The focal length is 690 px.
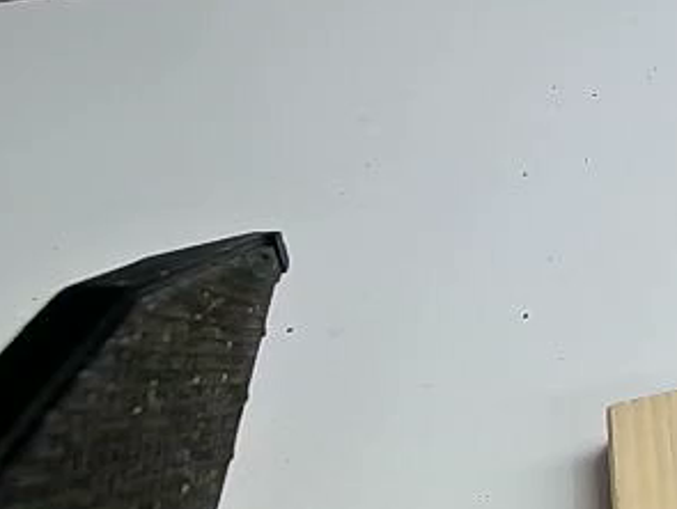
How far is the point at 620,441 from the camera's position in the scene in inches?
6.10

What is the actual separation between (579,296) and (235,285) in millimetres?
163

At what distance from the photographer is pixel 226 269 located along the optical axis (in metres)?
0.088

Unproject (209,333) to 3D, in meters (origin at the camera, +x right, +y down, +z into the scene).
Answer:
(-0.014, 0.009, 0.086)

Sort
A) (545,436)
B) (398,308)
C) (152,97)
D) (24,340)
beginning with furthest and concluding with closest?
(152,97) → (398,308) → (545,436) → (24,340)

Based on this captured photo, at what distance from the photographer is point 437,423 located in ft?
0.684

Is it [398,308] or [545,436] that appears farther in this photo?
[398,308]

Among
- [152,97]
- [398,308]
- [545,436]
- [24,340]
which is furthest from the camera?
[152,97]

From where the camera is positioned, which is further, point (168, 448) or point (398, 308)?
point (398, 308)

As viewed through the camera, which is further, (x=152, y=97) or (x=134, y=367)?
(x=152, y=97)

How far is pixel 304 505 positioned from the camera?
20.5 cm

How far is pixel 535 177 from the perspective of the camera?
11.07 inches

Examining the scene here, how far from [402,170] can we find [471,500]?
16.7 cm

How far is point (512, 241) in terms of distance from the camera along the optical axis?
0.256m

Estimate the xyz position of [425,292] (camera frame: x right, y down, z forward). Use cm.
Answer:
(3.1, 1.4, 25.1)

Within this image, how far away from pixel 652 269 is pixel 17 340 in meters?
0.202

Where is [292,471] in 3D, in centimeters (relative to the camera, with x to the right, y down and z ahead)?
(-1.2, 6.2, 21.4)

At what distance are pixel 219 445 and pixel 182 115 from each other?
1.176ft

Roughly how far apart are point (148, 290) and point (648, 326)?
176 millimetres

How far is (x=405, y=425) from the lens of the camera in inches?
8.34

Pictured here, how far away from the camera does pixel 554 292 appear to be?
0.230m

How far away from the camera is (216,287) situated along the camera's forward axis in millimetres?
87

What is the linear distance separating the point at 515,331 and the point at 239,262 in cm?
15.1
